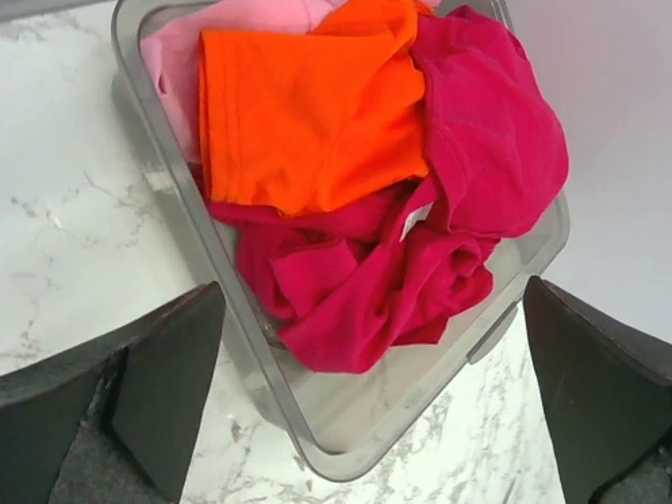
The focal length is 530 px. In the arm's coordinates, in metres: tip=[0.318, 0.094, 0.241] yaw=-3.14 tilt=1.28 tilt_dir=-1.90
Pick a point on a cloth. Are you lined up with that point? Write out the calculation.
Cloth: pixel (311, 120)
Going straight down, the gripper lands at: (79, 333)
Gap right in the picture ≈ 0.084 m
Gap up in the picture ≈ 0.129 m
Picture right, in the arm's axes = (cos(yaw), sin(yaw)) = (cos(-3.14), sin(-3.14)) = (-1.000, -0.002)
Picture up, in the arm's axes = (-sin(yaw), cos(yaw)) = (0.002, -1.000)
Move = gap right × picture right + gap up × picture up = 0.084 × (-1.000, -0.002) + 0.129 × (0.002, -1.000) = (-0.084, -0.129) m
Goal = tip + move = (0.318, 0.094) + (-0.084, -0.129) = (0.234, -0.035) m
Distance to move = √((-0.084)² + (-0.129)²) = 0.154 m
Lined up (within 0.02 m)? 0.154 ≥ 0.02, so no
